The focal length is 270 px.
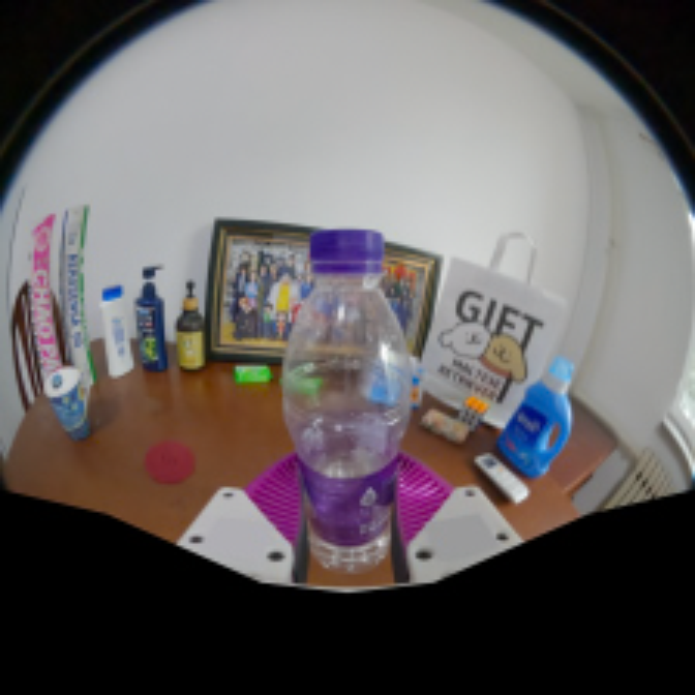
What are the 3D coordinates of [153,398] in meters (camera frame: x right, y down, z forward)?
(-0.393, 0.106, 0.431)

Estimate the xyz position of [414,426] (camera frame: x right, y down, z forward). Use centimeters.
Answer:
(13.6, 16.9, 54.2)

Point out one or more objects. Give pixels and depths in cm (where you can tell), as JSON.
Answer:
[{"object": "gift bag", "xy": [488, 342], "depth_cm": 56.2}, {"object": "water bottle", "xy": [349, 389]}]

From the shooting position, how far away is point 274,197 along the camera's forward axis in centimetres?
58.4

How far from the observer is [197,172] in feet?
1.622

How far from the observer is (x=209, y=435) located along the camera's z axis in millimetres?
397

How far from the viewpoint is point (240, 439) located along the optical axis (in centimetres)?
41.2

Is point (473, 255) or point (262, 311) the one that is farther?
point (473, 255)

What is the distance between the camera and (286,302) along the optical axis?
0.639m

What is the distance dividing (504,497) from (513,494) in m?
0.026

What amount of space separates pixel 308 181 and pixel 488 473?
0.762 meters

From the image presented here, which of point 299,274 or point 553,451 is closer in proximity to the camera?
point 553,451

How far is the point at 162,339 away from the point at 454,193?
88.2 centimetres

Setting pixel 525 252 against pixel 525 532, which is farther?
pixel 525 252

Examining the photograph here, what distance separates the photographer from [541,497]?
35.6cm

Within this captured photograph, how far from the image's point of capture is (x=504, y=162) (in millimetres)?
663

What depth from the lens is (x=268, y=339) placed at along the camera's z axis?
647mm

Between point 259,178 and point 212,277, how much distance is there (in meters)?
0.274
